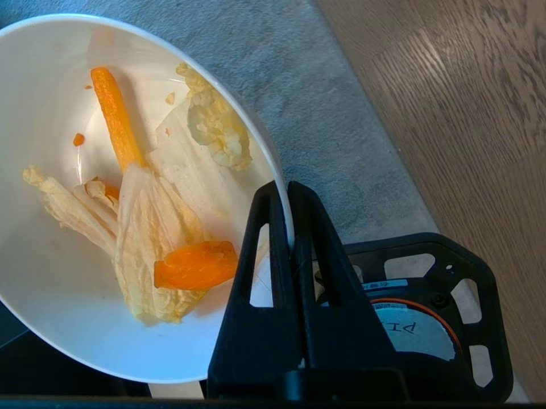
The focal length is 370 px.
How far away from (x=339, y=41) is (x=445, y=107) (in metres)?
0.238

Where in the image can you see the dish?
[21,273]

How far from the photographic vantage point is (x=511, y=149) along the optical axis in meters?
0.713

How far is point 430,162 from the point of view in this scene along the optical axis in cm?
74.6

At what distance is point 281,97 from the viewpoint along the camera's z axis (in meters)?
0.752

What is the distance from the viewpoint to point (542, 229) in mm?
747

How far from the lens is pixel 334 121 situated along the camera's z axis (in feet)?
2.463

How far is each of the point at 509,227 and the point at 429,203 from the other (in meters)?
0.165

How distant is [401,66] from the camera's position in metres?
0.700

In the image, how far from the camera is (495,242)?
0.774m

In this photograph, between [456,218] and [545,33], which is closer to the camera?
[545,33]

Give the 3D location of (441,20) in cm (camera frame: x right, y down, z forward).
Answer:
(30.0, -32.9, 66.5)

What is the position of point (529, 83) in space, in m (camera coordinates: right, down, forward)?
(0.460, -0.217, 0.673)

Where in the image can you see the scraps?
[147,226]

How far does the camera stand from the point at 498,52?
66.6 centimetres

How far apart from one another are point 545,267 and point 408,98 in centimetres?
45.2

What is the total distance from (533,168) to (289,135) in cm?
47.4
